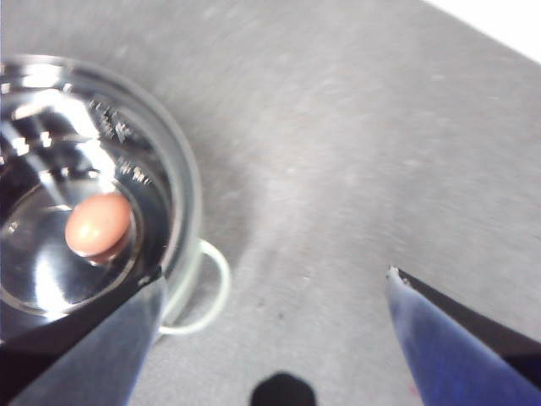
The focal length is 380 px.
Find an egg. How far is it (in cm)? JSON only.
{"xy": [96, 224], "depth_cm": 36.0}
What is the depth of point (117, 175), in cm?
37.9
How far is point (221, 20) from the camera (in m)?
0.509
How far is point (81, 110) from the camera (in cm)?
31.4
